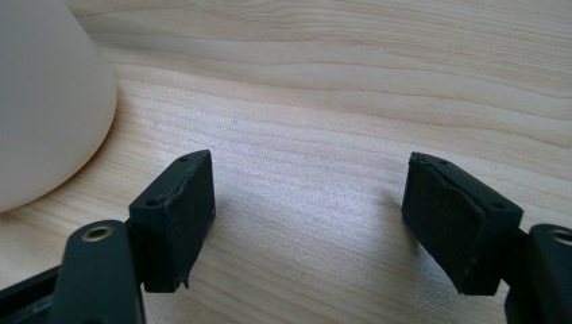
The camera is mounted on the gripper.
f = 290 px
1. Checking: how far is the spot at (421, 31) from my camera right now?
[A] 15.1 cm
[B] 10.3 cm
A
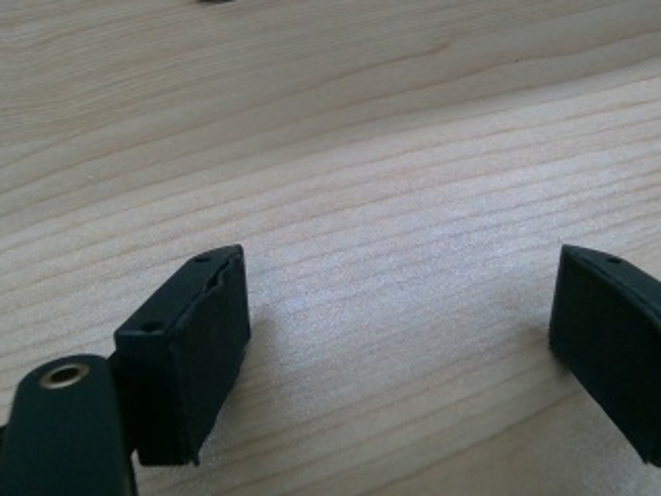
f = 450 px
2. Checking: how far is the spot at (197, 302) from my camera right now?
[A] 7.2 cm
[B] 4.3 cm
A
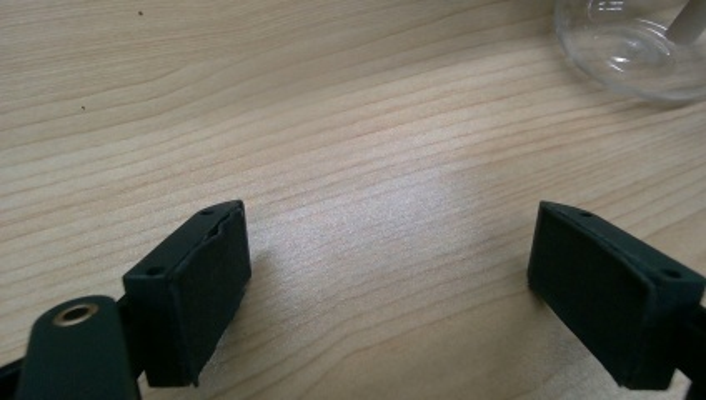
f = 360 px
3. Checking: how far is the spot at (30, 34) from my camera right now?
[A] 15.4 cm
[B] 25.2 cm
A
